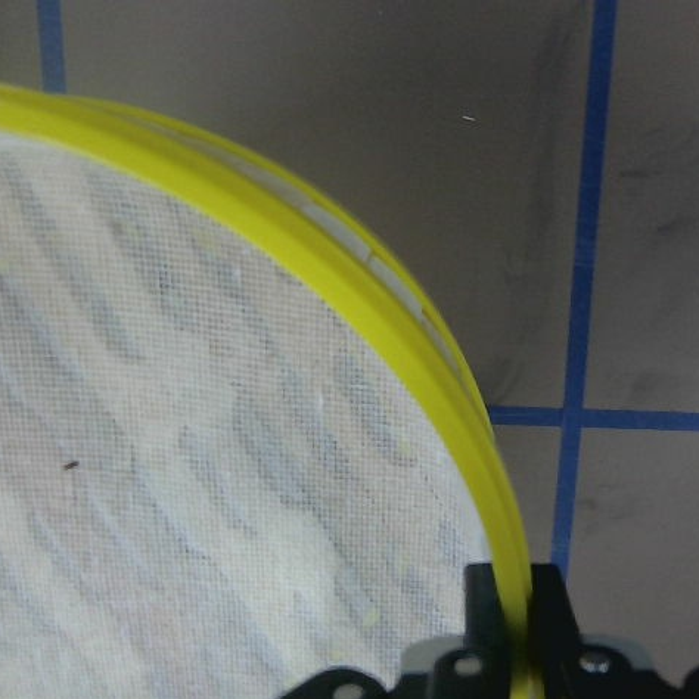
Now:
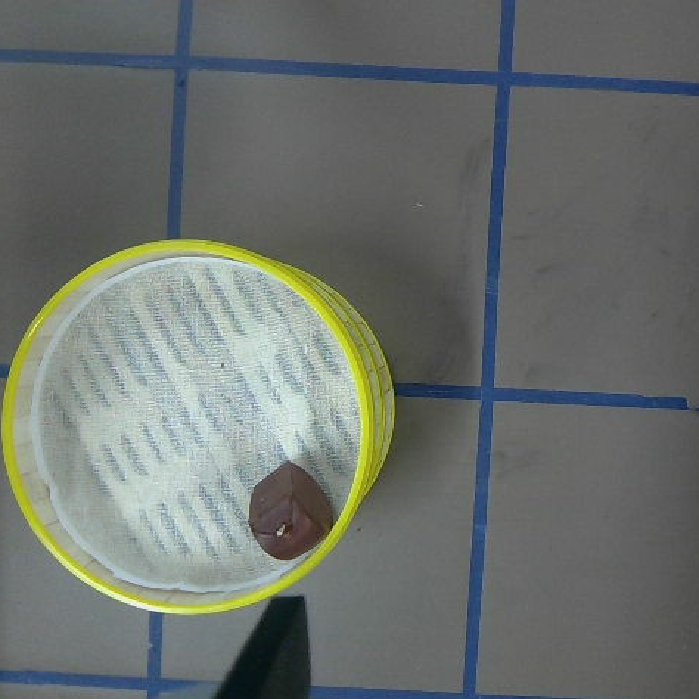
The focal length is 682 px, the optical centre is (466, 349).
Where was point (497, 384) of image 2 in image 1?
[588, 404]
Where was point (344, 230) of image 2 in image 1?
[344, 164]
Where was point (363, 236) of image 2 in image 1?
[376, 174]
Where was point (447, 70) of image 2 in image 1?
out of view
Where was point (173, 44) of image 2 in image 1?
out of view
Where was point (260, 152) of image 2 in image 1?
[193, 27]
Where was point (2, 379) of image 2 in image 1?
out of view
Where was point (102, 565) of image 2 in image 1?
out of view
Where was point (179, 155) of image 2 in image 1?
[54, 34]
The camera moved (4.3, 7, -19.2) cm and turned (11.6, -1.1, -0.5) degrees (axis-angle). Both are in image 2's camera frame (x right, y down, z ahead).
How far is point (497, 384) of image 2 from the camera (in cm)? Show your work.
In image 1: (588, 404)
Lens distortion: small
With the camera's turn undone = (588, 404) rotated by (-11.6, 1.1, 0.5) degrees = (605, 549)
Disparity in y = 549 − 384 = 165 px
Pixels from centre = 549 − 349 = 200 px
Depth = (focal length × move down − pixels from centre × move ahead) ÷ disparity = (682 × 7 − 200 × (-19.2)) ÷ 165 = (4774 − (-3840)) ÷ 165 = 8614 ÷ 165 = 52.2 cm
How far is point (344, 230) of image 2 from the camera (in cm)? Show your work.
In image 1: (344, 164)
Lens distortion: small
With the camera's turn undone = (344, 164) rotated by (-11.6, 1.1, 0.5) degrees = (362, 306)
Disparity in y = 306 − 230 = 76 px
Pixels from centre = 306 − 349 = -43 px
Depth = (focal length × move down − pixels from centre × move ahead) ÷ disparity = (682 × 7 − (-43) × (-19.2)) ÷ 76 = (4774 − 825.6) ÷ 76 = 3948.4 ÷ 76 = 52.0 cm
